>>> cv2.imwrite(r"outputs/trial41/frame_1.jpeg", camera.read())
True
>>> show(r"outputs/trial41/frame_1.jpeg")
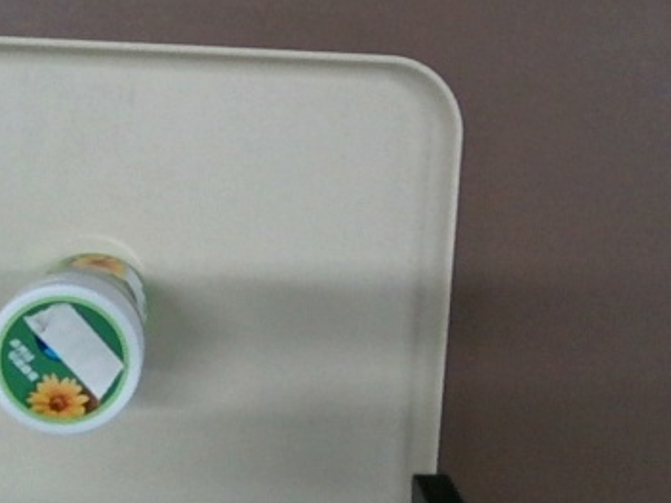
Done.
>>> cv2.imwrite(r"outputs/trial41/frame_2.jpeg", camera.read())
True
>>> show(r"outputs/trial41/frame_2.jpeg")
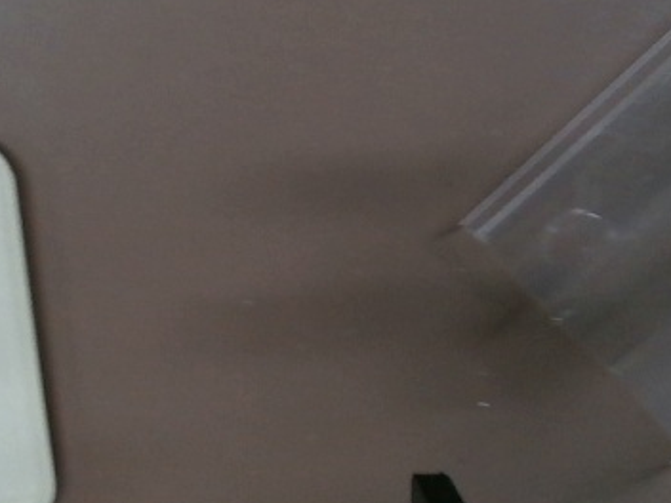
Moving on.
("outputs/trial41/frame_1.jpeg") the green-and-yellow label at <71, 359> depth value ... 24.4 centimetres
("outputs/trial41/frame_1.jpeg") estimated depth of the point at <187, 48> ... 31.2 centimetres
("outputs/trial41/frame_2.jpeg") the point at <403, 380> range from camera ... 50.1 centimetres
